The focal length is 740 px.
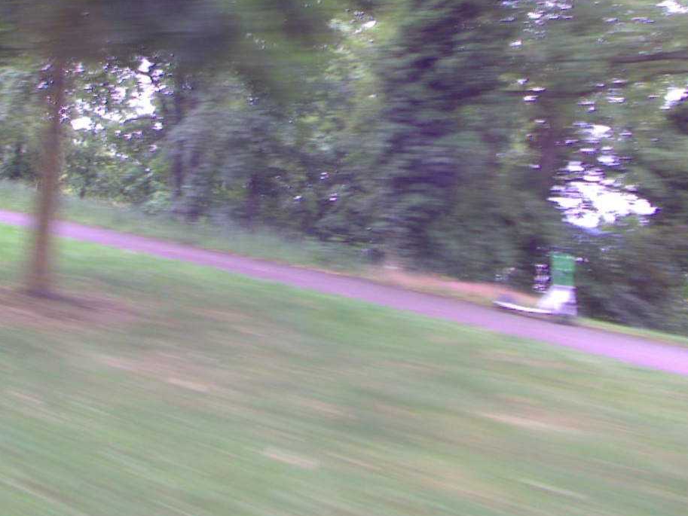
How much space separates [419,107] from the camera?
570 inches

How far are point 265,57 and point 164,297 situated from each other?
350 centimetres

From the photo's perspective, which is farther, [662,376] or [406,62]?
[406,62]

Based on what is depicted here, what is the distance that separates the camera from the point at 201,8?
15.0ft

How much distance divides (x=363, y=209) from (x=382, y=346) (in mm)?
23384

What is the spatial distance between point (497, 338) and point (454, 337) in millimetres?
683

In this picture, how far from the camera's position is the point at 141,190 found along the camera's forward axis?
4528 cm

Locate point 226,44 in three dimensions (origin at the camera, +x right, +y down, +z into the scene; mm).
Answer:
(-797, -1392, 4919)

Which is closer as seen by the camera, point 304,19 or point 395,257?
point 304,19

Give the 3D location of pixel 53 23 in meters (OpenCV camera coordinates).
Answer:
(-1.95, -1.51, 4.81)

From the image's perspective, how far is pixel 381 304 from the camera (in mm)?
11488

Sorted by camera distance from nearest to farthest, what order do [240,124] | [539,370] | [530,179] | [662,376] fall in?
[539,370] < [662,376] < [240,124] < [530,179]

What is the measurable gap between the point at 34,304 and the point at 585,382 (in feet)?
16.3

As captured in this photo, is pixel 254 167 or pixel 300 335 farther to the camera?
pixel 254 167

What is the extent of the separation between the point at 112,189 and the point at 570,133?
33361mm

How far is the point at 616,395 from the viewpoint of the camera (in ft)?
21.2

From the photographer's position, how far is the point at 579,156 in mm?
17720

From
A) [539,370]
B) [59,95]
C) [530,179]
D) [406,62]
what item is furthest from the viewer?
[530,179]

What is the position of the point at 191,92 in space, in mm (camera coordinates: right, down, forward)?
(-1193, -1241, 5661)

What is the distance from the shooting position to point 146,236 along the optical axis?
18824 millimetres

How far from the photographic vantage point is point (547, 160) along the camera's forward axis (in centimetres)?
2026

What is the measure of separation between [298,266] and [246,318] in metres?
7.95

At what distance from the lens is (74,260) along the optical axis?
987cm
